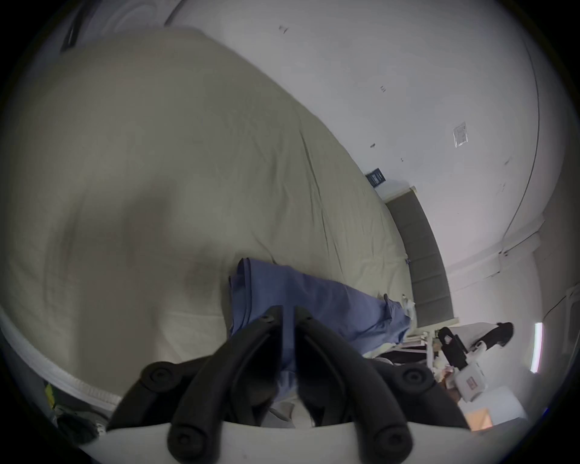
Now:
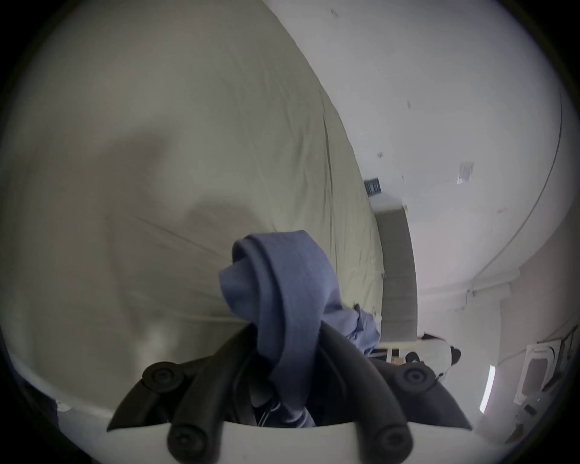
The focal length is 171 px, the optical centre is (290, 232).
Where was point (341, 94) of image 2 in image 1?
[316, 98]
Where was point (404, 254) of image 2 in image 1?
[424, 235]
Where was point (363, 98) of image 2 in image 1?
[338, 95]
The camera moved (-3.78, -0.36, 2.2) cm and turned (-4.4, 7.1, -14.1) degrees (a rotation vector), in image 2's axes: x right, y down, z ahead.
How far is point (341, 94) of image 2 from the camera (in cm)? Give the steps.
In image 1: (316, 98)
Lens distortion: too large to triangulate
Estimated depth ≈ 73.1 cm
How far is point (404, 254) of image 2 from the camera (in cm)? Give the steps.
In image 1: (424, 235)
Lens distortion: too large to triangulate
Estimated depth ≈ 118.6 cm
